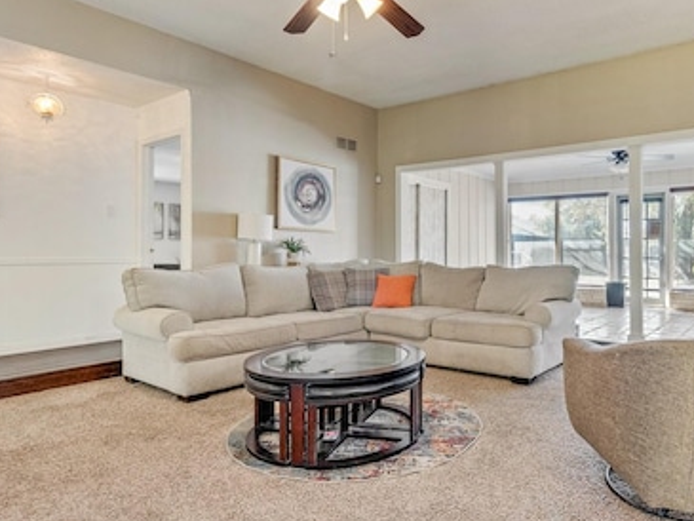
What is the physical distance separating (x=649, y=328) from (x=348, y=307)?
4054 millimetres

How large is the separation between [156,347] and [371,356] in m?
1.83

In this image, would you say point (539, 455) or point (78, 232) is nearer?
point (539, 455)

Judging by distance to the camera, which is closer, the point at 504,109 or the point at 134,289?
the point at 134,289

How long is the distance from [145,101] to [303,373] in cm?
428

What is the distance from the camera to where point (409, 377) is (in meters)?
2.58

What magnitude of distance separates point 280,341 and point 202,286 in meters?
0.81

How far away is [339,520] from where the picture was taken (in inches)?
78.3

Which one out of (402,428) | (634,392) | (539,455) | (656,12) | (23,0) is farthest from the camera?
(23,0)

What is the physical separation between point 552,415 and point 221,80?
14.5ft

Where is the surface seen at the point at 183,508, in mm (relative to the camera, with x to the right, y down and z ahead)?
(-621, 995, 2208)

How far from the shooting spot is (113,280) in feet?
19.8

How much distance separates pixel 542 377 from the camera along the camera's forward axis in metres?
3.79

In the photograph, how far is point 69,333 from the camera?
5.78 meters

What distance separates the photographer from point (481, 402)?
10.8ft

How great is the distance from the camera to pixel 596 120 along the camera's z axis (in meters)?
4.68

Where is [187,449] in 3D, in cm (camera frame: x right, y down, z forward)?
(-78, 98, 284)

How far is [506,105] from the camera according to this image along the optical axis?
5453 millimetres

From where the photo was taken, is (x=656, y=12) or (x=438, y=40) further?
(x=438, y=40)

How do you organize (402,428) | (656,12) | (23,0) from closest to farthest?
(402,428)
(656,12)
(23,0)

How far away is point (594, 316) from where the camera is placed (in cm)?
714

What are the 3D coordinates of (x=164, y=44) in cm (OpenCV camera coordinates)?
(-157, -195, 493)

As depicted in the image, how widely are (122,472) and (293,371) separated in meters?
0.88
